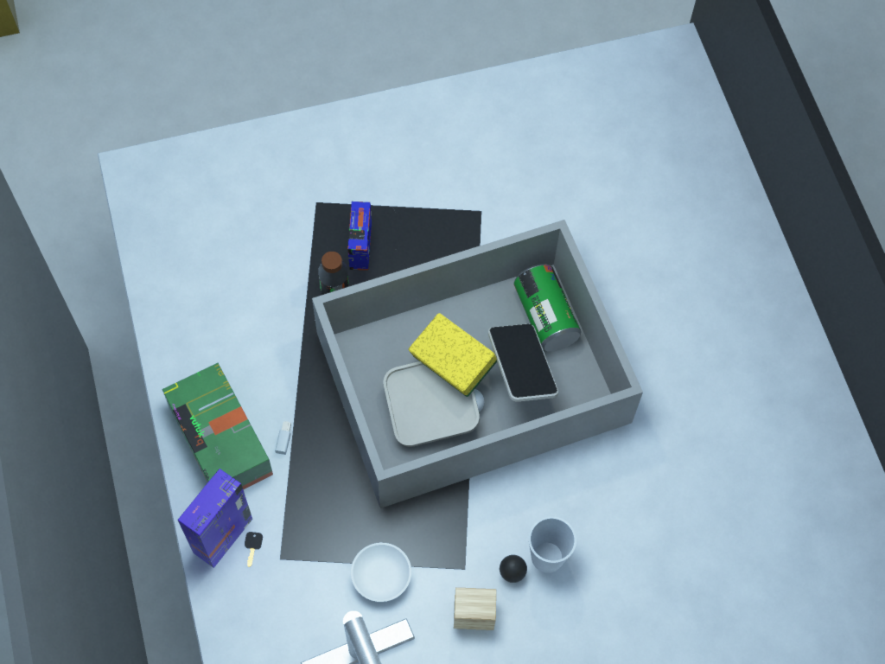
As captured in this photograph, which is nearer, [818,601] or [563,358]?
[818,601]

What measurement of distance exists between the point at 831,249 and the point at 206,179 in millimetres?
989

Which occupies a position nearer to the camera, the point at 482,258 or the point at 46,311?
the point at 482,258

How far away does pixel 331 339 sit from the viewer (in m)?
2.120

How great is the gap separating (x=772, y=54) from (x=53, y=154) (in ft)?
5.498

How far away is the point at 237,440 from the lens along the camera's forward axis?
83.10 inches

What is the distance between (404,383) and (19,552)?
65.0cm

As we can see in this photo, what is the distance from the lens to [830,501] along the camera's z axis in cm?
215.6

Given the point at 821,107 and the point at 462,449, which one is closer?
the point at 462,449

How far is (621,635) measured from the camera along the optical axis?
206.7cm

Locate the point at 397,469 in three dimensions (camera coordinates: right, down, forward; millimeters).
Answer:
(-62, 191, 2037)

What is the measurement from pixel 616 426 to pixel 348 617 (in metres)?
0.534

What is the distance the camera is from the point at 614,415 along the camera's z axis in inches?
84.23

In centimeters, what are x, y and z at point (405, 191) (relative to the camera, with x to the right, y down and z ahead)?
(-5.9, -22.7, 236.9)

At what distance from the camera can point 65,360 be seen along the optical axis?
2.604 meters

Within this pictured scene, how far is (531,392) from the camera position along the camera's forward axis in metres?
2.091

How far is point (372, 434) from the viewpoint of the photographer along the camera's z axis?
2184mm
